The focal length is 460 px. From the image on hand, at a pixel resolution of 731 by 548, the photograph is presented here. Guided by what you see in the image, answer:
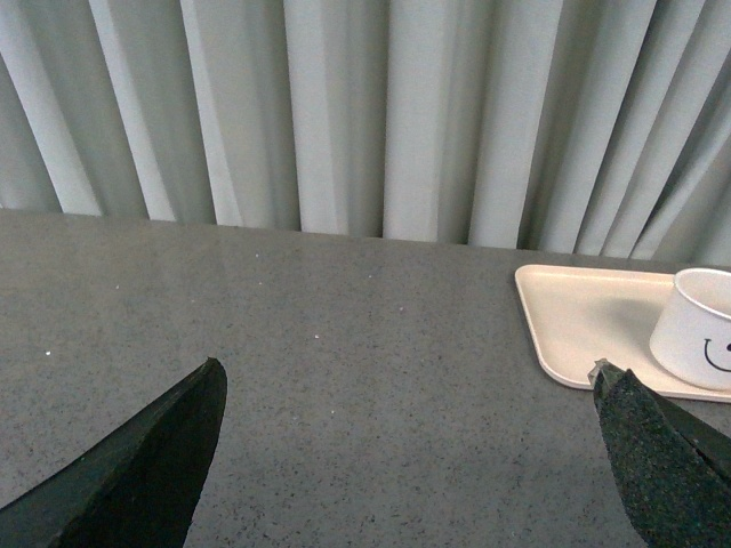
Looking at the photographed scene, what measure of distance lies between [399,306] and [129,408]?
0.300 m

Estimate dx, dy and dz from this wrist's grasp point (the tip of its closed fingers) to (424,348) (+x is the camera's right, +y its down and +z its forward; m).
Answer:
(0.053, 0.050, 0.376)

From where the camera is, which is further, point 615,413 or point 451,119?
point 451,119

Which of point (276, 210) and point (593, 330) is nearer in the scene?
point (593, 330)

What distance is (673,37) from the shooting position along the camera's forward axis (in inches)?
19.28

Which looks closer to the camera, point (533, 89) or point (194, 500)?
point (194, 500)

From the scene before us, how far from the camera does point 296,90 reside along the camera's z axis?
586mm

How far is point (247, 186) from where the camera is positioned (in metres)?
0.680

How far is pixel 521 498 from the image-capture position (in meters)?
0.330

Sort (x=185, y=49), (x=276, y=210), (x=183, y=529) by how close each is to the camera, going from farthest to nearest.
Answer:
(x=276, y=210)
(x=185, y=49)
(x=183, y=529)

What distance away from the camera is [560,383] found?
1.423 feet

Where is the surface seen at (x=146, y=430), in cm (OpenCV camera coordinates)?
(-3.5, 2.4, 7.4)

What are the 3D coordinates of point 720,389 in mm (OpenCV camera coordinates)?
(336, 103, 426)

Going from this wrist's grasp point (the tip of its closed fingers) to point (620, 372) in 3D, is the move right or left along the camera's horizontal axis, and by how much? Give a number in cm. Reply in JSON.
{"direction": "right", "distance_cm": 4.3}

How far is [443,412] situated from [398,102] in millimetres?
394

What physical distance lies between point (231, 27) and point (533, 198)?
18.36 inches

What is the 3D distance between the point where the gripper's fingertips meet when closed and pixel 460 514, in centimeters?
26.7

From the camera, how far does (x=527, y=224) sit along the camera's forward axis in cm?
69.3

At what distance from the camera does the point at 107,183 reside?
73.7cm

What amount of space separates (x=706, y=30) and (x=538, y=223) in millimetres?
288

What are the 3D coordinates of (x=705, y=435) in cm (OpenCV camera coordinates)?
(5.6, 2.6, 7.5)

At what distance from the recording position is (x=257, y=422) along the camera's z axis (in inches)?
15.24

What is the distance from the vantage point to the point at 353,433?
0.379 metres

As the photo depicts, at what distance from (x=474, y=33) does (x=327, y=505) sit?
1.759ft

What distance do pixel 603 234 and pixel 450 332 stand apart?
0.312m

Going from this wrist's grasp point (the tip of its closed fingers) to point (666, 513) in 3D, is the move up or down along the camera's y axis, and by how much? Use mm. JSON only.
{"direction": "down", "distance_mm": 19}

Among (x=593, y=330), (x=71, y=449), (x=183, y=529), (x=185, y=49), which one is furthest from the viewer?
(x=185, y=49)
